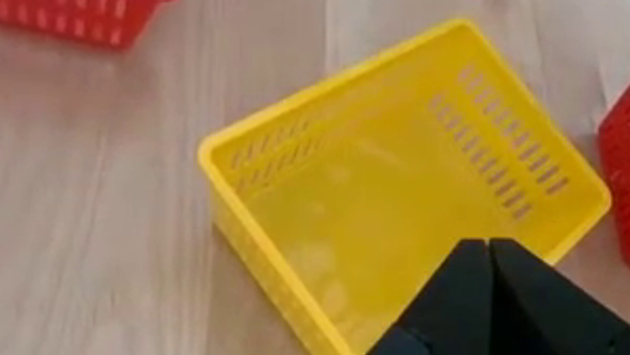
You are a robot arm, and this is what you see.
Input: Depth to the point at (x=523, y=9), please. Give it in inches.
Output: ~16.6 inches.
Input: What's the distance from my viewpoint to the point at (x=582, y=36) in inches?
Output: ~17.0 inches.
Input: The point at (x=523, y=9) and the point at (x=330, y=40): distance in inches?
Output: ~5.8 inches.
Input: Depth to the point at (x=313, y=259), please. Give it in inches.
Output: ~11.8 inches.
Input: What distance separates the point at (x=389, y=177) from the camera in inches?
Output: ~13.0 inches.
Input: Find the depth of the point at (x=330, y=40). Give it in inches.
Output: ~14.0 inches.
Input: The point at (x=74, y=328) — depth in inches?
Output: ~10.2 inches.
